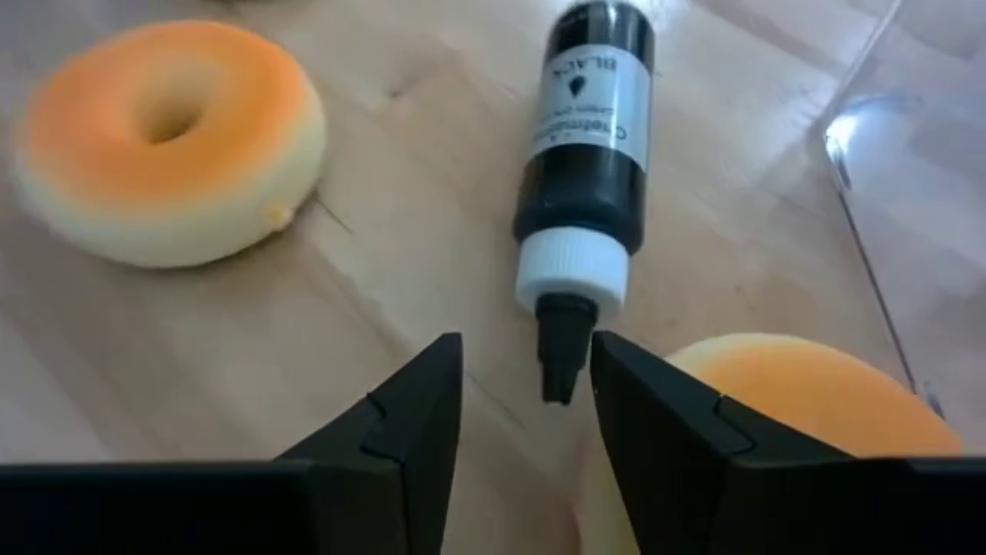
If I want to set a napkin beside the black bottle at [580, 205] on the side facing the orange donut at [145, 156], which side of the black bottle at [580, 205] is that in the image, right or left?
left
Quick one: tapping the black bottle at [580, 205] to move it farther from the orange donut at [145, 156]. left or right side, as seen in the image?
left
